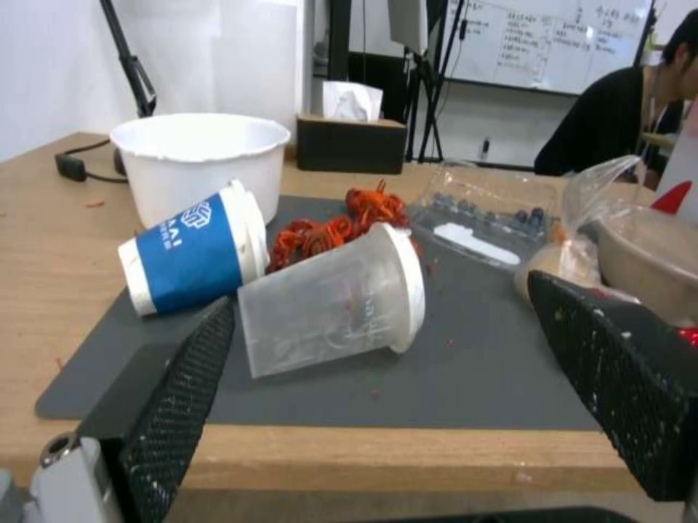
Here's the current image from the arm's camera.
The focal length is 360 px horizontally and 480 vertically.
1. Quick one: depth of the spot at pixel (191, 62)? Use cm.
74.8 cm.
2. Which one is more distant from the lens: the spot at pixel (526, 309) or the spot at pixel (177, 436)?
The spot at pixel (526, 309).
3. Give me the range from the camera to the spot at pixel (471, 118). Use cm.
269.8 cm.
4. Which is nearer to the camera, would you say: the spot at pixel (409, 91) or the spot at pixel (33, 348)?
The spot at pixel (33, 348).
